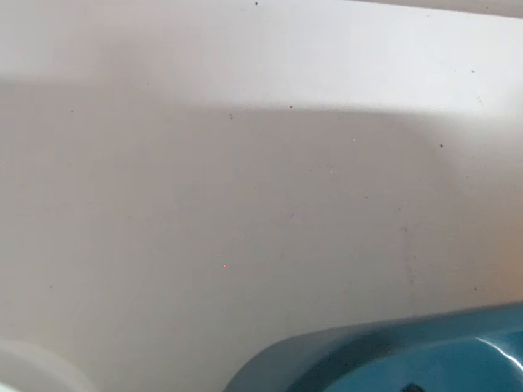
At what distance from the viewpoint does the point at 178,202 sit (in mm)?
148

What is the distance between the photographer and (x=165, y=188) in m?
0.147

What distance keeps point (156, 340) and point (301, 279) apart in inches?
2.16

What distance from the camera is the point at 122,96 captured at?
14.9 cm

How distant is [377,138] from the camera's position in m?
0.178

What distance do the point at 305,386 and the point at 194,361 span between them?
0.065 metres

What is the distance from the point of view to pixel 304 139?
0.551 feet

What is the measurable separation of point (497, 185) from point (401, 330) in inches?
5.03

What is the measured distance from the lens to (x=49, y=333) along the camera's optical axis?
12.7cm

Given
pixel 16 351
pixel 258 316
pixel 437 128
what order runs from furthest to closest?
1. pixel 437 128
2. pixel 258 316
3. pixel 16 351

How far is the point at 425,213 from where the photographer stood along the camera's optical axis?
0.178 metres

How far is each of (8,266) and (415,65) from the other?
18.0cm

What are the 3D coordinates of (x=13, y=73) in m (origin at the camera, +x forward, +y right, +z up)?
(0.138, -0.088, 0.041)

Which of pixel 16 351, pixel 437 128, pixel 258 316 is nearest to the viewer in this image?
pixel 16 351

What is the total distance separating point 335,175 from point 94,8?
11.2 centimetres

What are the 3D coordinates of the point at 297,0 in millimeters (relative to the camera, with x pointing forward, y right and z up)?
(178, 15, 80)

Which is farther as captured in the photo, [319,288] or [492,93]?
[492,93]

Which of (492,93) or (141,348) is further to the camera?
(492,93)

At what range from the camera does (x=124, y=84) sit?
0.149m

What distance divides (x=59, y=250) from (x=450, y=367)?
14.6 centimetres

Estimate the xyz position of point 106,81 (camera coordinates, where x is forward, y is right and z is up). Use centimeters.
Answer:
(14.8, -5.8, 4.0)

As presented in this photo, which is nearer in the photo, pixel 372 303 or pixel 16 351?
pixel 16 351

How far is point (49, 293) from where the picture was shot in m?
0.128
